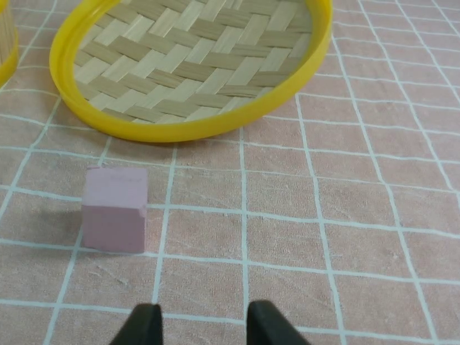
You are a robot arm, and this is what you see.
How wide does the cube measure?
A. 61 millimeters
B. 19 millimeters
C. 34 millimeters

C. 34 millimeters

Depth-wise, which is further back, the cube or the lid?
A. the cube
B. the lid

B. the lid

Tell me how long the cube is, end to end.
A. 95 millimeters
B. 47 millimeters
C. 24 millimeters

B. 47 millimeters

